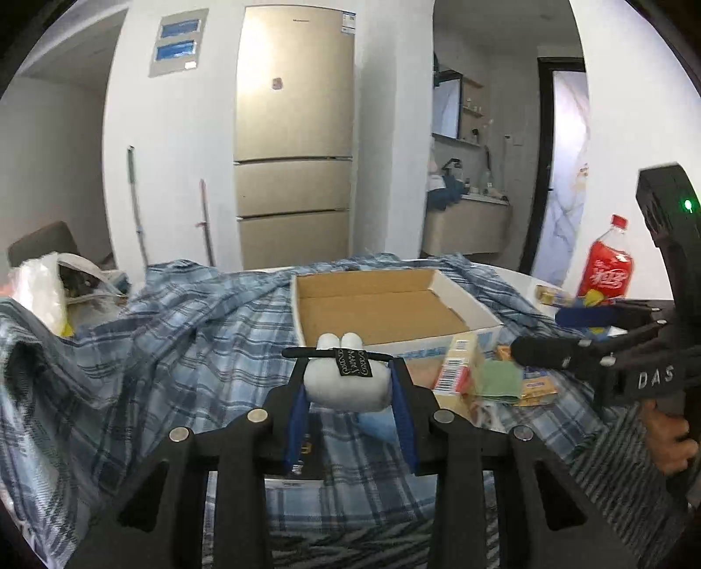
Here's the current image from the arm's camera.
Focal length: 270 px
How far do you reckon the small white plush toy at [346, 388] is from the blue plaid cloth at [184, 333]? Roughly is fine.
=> around 27 centimeters
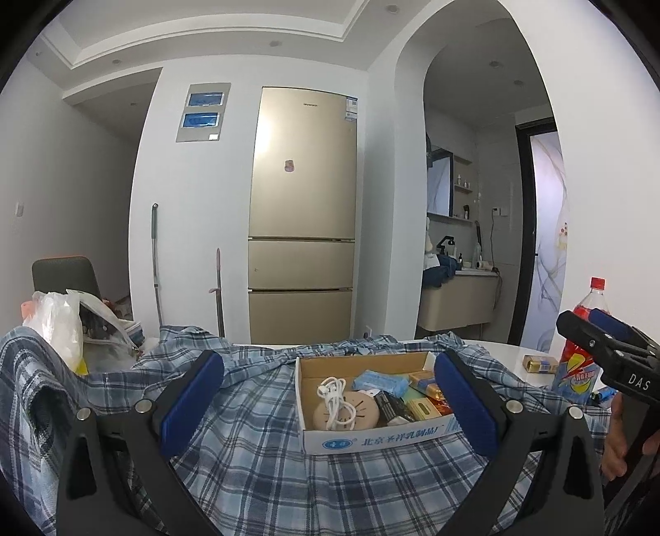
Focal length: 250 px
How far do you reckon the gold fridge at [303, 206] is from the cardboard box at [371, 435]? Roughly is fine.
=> around 109 centimeters
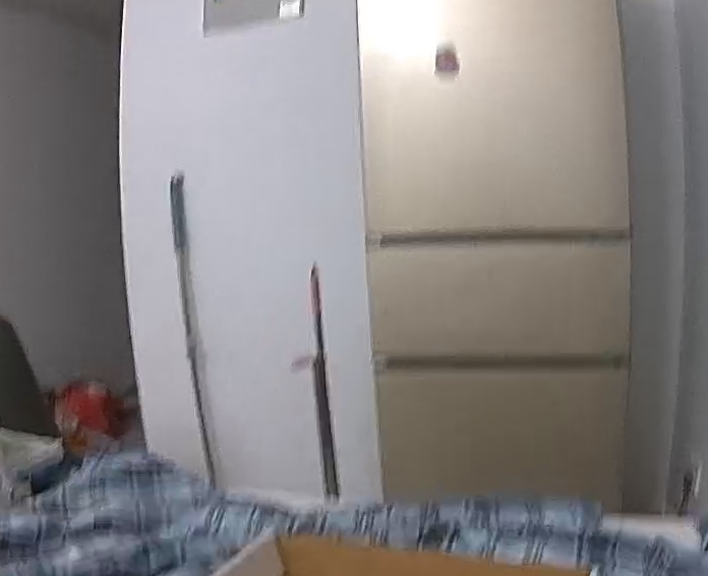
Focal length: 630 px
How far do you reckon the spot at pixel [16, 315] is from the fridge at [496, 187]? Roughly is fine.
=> around 266 centimeters
